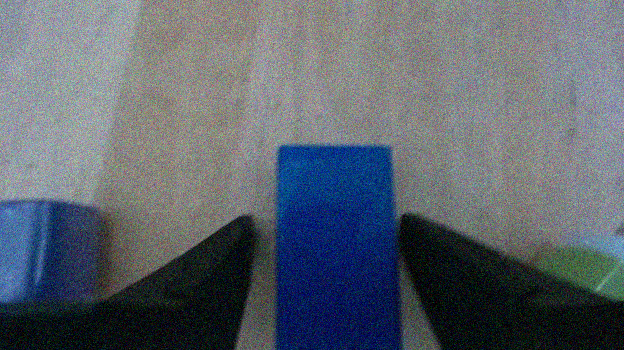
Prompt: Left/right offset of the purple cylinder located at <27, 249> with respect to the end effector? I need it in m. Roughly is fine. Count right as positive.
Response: -0.08

